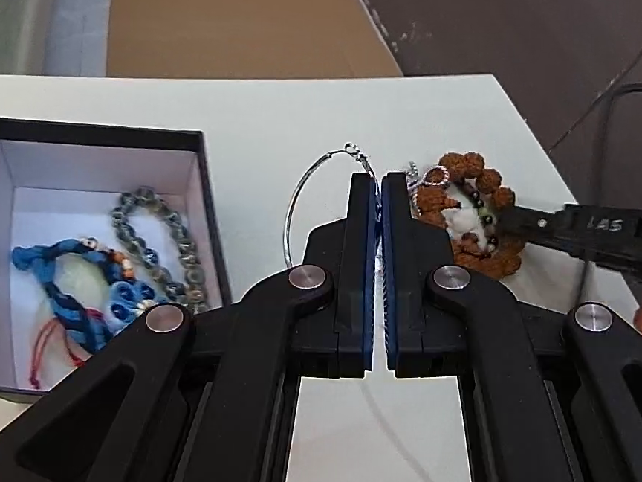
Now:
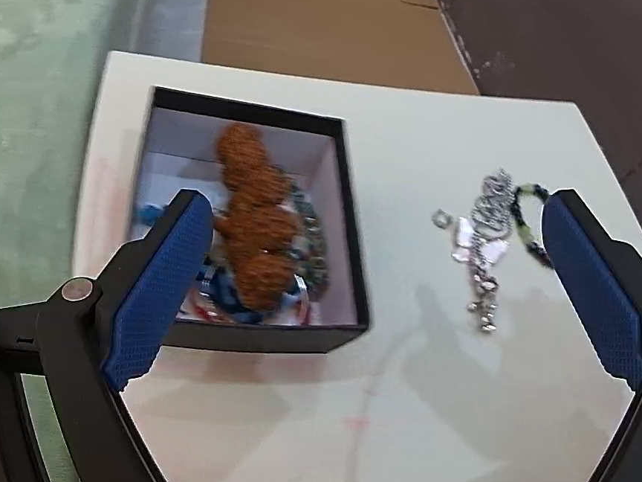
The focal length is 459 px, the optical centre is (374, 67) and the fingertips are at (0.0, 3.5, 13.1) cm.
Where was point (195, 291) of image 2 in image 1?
[66, 340]
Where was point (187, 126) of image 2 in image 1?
[38, 156]
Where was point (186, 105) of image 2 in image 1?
[30, 134]
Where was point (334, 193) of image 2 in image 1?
[202, 214]
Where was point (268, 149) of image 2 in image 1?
[129, 172]
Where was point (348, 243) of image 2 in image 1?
[216, 270]
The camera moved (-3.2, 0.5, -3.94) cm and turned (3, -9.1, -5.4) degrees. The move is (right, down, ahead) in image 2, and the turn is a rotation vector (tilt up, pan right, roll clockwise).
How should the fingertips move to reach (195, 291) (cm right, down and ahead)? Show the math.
Same point in image 1: (66, 340)
Lens distortion: too large to triangulate
Depth ≈ 18.6 cm
Right of the camera ≈ -8.4 cm
Down from the camera ≈ 10.6 cm
From the fingertips = (right, down, depth) − fingertips = (-8.4, 10.6, 18.6) − (0.0, 3.5, 13.1) = (-8.4, 7.1, 5.5) cm
Would the fingertips close on that exact spot? no
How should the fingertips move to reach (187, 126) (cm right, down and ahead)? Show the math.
Same point in image 1: (38, 156)
Lens distortion: too large to triangulate
Depth ≈ 22.2 cm
Right of the camera ≈ -9.7 cm
Down from the camera ≈ 3.1 cm
From the fingertips = (right, down, depth) − fingertips = (-9.7, 3.1, 22.2) − (0.0, 3.5, 13.1) = (-9.7, -0.4, 9.1) cm
Would the fingertips close on that exact spot? no
